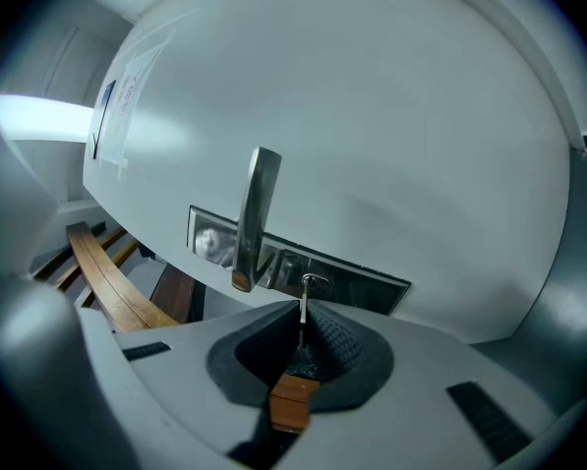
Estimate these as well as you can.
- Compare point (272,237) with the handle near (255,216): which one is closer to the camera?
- the handle near (255,216)
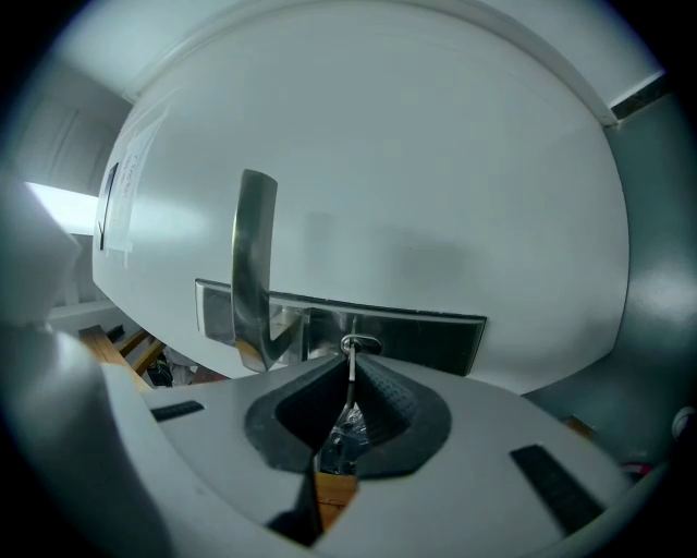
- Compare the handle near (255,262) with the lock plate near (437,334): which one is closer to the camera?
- the handle
